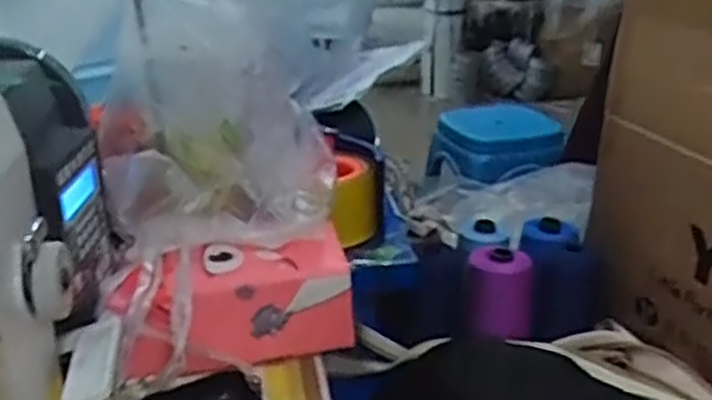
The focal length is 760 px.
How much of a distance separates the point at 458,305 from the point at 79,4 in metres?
0.500

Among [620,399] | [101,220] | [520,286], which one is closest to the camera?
[101,220]

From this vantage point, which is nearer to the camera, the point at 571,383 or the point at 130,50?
the point at 130,50

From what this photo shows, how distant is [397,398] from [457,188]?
0.521 metres

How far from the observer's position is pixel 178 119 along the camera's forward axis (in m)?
0.551

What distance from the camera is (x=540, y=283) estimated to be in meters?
0.814

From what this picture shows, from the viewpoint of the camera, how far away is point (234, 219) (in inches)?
20.28

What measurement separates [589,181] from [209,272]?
3.403 ft

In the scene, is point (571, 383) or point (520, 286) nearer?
point (571, 383)

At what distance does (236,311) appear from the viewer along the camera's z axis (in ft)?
1.671

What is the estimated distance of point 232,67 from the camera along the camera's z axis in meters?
0.537

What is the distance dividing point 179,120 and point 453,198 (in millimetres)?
691

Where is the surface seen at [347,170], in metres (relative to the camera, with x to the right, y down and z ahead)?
(-0.007, -0.026, 0.658)

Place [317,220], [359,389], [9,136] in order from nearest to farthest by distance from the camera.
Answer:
[9,136] < [317,220] < [359,389]

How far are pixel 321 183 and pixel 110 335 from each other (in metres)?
0.202

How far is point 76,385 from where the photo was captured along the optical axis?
40.1cm

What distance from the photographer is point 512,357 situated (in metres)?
0.698

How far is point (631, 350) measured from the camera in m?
0.741

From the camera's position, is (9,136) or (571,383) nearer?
(9,136)

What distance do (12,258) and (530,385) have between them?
0.458 meters

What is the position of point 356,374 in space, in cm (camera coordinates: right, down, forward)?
(0.1, 18.0, 79.0)

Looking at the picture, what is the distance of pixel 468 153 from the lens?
2133 millimetres

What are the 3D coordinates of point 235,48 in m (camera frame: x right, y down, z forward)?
(-0.083, -0.105, 0.526)
